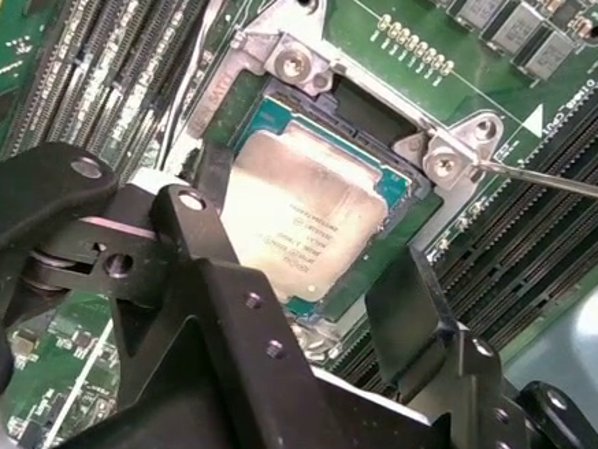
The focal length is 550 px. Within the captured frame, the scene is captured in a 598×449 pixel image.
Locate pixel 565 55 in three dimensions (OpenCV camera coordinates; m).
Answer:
(0.061, -0.038, 0.129)

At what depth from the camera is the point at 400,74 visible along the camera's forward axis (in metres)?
0.138

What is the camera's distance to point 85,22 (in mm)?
129

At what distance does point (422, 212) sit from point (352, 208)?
0.074 ft

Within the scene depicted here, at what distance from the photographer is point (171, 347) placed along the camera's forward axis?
8.7cm

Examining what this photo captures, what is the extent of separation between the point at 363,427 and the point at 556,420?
52mm

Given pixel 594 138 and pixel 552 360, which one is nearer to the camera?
pixel 594 138

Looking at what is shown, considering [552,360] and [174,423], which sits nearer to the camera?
[174,423]

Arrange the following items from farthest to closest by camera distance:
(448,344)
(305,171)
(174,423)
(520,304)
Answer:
1. (520,304)
2. (305,171)
3. (448,344)
4. (174,423)

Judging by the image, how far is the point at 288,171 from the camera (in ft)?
0.464

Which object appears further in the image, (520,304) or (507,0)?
(520,304)

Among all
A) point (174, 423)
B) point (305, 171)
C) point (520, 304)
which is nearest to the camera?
point (174, 423)

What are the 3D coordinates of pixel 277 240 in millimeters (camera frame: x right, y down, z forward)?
(-6, 4, 151)

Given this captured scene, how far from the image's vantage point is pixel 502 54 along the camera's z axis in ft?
0.445

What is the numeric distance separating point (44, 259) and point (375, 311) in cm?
8.4

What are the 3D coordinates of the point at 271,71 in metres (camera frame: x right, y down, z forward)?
(-0.007, -0.036, 0.133)

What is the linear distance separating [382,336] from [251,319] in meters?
0.065

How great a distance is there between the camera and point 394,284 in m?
0.143

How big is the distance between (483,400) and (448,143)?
0.068m

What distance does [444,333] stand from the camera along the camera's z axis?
0.383 ft

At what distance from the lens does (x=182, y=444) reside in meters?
0.062

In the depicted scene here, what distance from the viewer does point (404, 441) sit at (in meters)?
0.082
